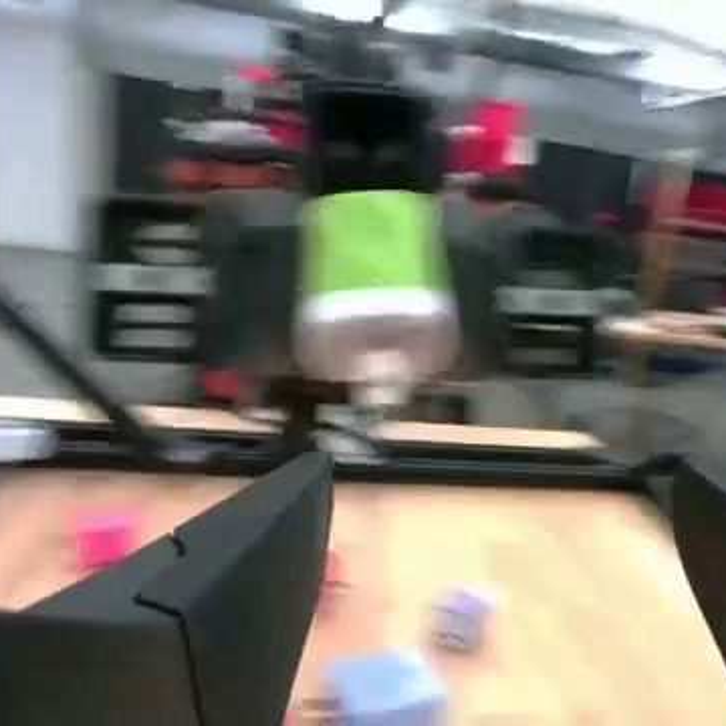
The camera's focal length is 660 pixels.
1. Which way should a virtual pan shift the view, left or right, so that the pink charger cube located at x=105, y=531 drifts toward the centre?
left
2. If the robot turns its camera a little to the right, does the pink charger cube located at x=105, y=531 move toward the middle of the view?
no
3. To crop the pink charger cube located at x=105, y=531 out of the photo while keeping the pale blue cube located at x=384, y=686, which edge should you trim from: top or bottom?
top
